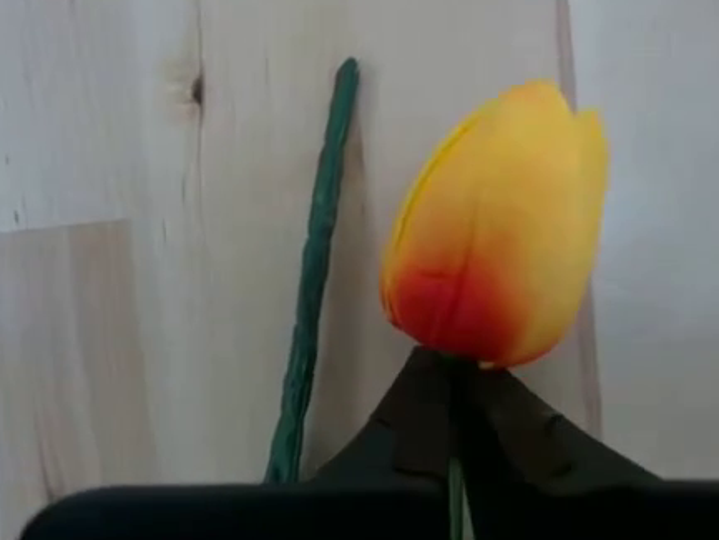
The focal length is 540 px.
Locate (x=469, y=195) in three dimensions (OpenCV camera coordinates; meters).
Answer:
(0.017, -0.012, 0.084)

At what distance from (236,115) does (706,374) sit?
0.351ft

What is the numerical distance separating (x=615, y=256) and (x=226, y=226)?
0.258 ft

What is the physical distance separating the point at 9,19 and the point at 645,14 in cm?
13.3

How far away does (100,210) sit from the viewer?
0.12 meters

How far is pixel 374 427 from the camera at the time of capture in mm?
70

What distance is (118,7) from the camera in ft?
0.39

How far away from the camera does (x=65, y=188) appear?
12.1 cm

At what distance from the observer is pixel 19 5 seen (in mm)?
122

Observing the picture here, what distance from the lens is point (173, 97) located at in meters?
0.12

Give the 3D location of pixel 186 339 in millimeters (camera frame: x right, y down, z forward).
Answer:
(-37, 15, 117)

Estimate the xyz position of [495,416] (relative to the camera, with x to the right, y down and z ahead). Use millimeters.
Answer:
(19, 20, 73)

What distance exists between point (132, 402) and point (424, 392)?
0.236ft

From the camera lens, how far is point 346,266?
0.11 metres

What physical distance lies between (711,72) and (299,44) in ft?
0.26

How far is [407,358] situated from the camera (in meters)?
0.11

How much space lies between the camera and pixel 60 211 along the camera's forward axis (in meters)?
0.12

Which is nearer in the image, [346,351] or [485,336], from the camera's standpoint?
[485,336]

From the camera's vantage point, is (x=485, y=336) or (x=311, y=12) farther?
(x=311, y=12)

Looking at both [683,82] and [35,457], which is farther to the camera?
[35,457]

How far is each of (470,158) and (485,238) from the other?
1.4 cm
